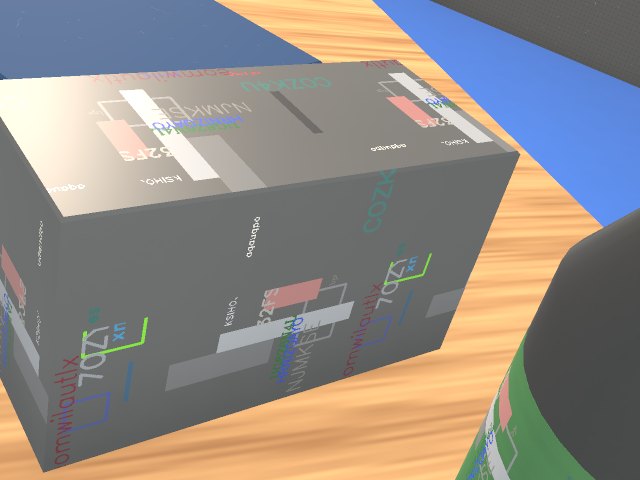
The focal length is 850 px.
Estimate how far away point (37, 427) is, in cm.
21.0
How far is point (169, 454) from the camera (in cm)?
22.7
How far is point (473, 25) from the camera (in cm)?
293.2
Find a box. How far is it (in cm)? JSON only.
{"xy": [226, 240], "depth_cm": 19.9}
